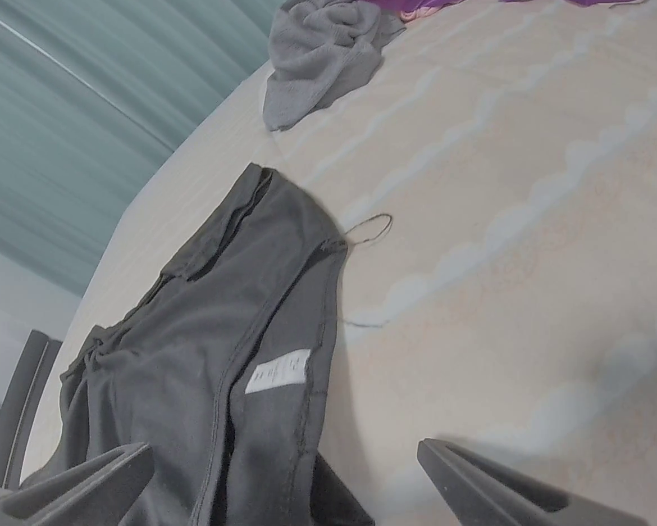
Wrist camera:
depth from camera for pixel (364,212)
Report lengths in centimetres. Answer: 18.4 centimetres.
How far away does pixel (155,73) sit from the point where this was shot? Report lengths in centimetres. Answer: 116.7 centimetres.
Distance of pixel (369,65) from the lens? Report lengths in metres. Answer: 0.294 metres.
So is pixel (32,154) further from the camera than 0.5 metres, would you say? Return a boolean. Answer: True
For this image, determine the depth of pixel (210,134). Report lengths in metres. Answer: 0.751 metres.
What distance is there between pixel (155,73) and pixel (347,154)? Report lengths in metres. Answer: 1.525 metres.
